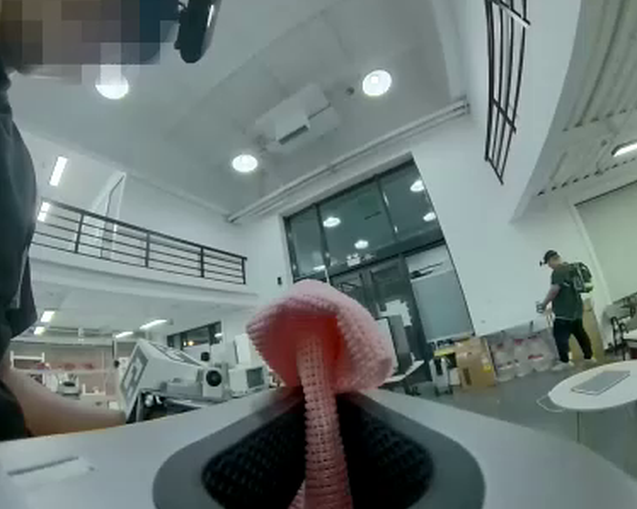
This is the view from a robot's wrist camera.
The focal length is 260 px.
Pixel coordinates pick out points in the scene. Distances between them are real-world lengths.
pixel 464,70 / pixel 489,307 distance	13.8 feet.
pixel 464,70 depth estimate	11.9 feet.
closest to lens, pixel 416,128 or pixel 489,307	Pixel 489,307.
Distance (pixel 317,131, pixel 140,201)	13.0 feet.
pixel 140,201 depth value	15.4 feet.
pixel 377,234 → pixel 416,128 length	7.8 feet.
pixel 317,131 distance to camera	16.5 feet.
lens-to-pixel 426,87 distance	16.0 feet.
